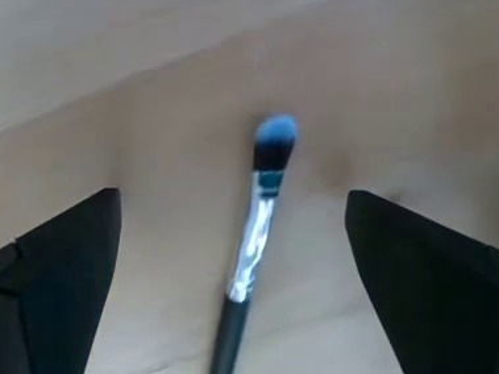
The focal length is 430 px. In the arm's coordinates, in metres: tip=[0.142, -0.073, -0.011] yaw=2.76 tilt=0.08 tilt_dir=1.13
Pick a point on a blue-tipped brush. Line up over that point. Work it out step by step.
Blue-tipped brush: at (254, 229)
Spot straight below the gripper: (237, 193)
Error right in the picture ≈ 0.005 m
Error up in the picture ≈ -0.011 m
Picture right, in the arm's axes = (cos(yaw), sin(yaw)) = (cos(2.76), sin(2.76)) = (-0.928, 0.372)
Picture up, in the arm's axes = (-sin(yaw), cos(yaw)) = (-0.372, -0.928)
Move = error right · picture right + error up · picture up = 0.005 · (-0.928, 0.372) + (-0.011) · (-0.372, -0.928) = (-0.001, 0.012) m
Goal = tip + move = (0.142, -0.073) + (-0.001, 0.012) = (0.141, -0.061) m
Distance to move = √((-0.001)² + 0.012²) = 0.012 m
Lined up before moving (within 0.02 m)? 0.012 < 0.02, so yes
